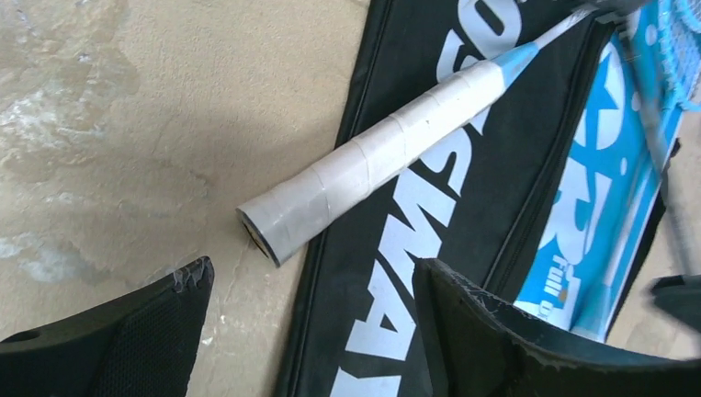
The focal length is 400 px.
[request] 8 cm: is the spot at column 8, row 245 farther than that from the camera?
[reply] Yep
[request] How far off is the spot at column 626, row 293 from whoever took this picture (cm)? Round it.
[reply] 40 cm
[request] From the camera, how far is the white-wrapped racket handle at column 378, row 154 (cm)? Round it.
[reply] 18 cm
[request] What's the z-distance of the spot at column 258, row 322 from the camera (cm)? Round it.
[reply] 18 cm
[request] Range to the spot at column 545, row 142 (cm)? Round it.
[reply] 28 cm
